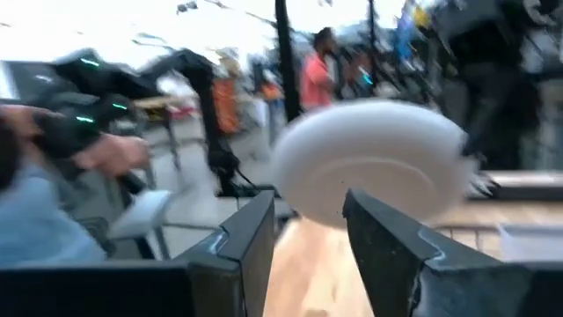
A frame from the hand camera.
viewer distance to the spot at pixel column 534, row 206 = 61 centimetres
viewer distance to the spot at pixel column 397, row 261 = 7 centimetres
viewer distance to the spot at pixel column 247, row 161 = 381 centimetres
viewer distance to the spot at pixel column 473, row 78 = 26 centimetres
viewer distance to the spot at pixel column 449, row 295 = 5 centimetres
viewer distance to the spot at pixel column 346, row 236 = 59 centimetres
